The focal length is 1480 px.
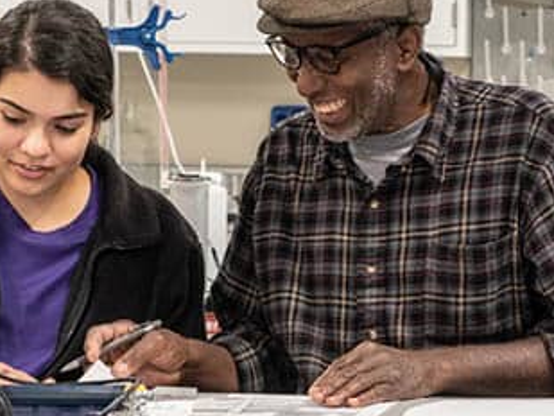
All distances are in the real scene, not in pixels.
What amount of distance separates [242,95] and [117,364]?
2.79 m

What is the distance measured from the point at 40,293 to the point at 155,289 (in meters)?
0.17

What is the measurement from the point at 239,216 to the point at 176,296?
0.16 meters

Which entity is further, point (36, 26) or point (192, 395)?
point (36, 26)

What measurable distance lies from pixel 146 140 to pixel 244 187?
4.55 ft

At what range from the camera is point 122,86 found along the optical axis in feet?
10.5

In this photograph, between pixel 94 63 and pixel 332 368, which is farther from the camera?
pixel 94 63

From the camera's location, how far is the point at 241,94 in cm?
452

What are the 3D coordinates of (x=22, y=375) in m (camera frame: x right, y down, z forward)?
(-0.32, 0.21, 1.84)

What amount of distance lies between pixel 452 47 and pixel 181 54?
0.80 meters

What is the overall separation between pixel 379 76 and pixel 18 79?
1.63 ft

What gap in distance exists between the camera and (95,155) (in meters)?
2.22

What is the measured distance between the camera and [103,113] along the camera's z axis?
2.10m

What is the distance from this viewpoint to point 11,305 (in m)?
2.03

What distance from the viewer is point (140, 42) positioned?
9.21ft

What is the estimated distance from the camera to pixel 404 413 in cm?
163

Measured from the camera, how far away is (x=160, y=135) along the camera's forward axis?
3487 millimetres

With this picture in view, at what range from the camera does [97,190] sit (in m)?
2.18

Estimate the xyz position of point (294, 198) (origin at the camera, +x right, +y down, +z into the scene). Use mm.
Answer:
(25, -14, 2031)

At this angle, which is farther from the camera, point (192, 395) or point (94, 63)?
point (94, 63)

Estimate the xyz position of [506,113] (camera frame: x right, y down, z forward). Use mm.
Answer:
(307, -126, 1982)
